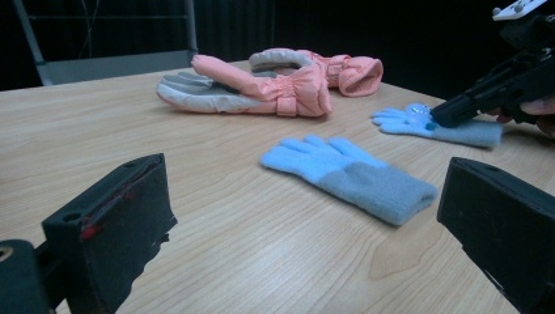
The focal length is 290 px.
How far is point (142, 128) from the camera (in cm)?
29.8
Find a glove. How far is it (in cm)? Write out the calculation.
Location: (331, 164)
Edge pixels: (280, 141), (425, 207)
Apparent size = √((425 - 280)² + (207 - 141)²) = 159 px
Physical size ≈ 13.1 cm
Distance = focal length · physical size / apparent size = 290 · 13.1 / 159 = 23.9 cm
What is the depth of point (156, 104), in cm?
36.1
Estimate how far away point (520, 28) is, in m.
0.27
